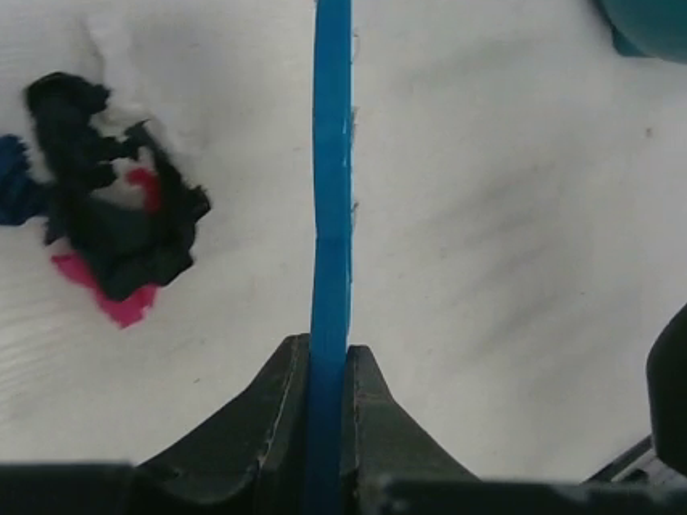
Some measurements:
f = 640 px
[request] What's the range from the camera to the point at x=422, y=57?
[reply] around 37.2 cm
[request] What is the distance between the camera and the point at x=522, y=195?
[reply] around 44.8 cm
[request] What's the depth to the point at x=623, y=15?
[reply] around 42.5 cm
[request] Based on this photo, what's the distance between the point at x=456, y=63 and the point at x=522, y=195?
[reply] around 11.2 cm
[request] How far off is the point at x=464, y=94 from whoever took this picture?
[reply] around 39.6 cm
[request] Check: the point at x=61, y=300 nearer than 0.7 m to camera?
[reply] yes
